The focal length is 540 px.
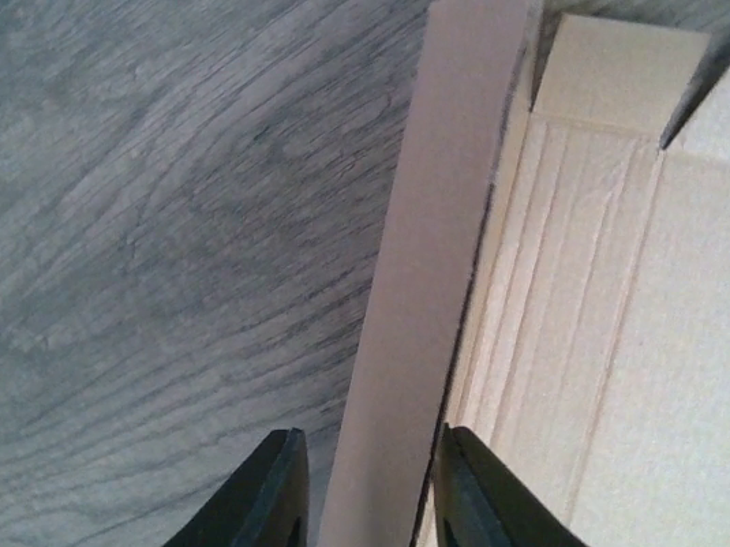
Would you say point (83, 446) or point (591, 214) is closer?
point (591, 214)

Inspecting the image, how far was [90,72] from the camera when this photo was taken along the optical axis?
0.750 ft

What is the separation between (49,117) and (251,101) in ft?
0.312

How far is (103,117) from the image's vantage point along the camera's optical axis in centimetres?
22.9

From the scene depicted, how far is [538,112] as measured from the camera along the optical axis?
0.592 ft

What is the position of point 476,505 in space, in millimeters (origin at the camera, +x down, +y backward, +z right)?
(29, -66, 14)

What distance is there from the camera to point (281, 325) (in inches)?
8.60

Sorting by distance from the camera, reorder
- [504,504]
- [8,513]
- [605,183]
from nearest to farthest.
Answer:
[504,504] → [605,183] → [8,513]

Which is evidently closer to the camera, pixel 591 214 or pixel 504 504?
pixel 504 504

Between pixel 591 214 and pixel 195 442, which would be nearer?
pixel 591 214

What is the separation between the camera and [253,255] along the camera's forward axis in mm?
219

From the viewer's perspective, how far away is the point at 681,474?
184mm

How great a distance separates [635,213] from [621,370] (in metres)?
0.053

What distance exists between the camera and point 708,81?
16.5cm

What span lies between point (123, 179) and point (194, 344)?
0.253 ft

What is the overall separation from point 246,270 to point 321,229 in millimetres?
36

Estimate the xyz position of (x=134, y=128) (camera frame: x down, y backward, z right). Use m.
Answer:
(-0.062, -0.226, -0.098)

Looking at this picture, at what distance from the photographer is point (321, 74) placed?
0.210m

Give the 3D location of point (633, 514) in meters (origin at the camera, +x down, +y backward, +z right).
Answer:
(0.085, -0.187, 0.094)

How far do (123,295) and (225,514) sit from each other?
7.55 inches

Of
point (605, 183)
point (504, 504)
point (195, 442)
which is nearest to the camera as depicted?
point (504, 504)

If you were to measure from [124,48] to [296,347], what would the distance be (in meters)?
0.147

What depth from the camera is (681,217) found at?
16.9cm
